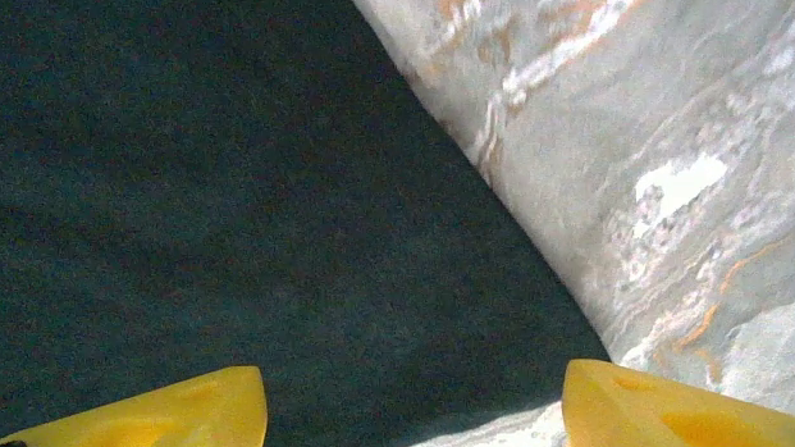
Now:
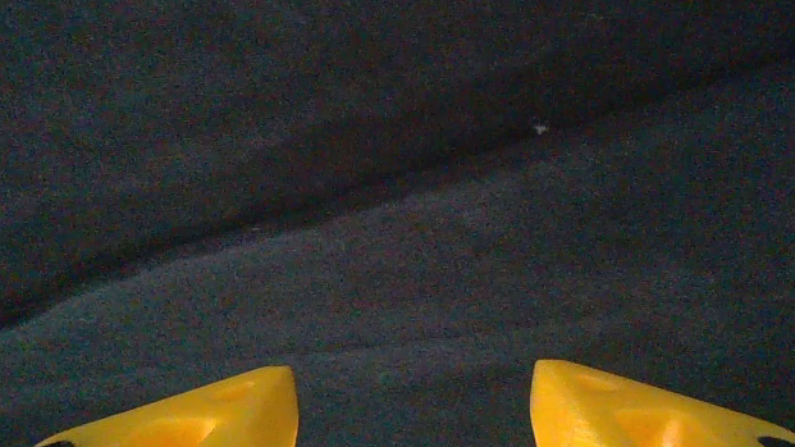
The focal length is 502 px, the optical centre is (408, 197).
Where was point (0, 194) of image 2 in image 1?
out of view
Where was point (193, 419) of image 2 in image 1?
on the gripper
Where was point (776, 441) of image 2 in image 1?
on the gripper
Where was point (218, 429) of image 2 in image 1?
on the gripper
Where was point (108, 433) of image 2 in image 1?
on the gripper
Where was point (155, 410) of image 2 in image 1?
on the gripper
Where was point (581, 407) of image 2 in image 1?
on the gripper
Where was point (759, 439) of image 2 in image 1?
on the gripper
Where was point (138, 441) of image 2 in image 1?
on the gripper
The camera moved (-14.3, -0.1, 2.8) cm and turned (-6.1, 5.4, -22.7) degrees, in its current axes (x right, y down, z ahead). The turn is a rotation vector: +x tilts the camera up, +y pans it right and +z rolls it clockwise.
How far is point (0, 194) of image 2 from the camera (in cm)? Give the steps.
Match in image 1: out of view, so can't triangulate
Estimated depth ≈ 14.0 cm
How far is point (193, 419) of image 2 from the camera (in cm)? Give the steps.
Match in image 1: it moves with the camera, so can't triangulate
Estimated depth ≈ 7.1 cm
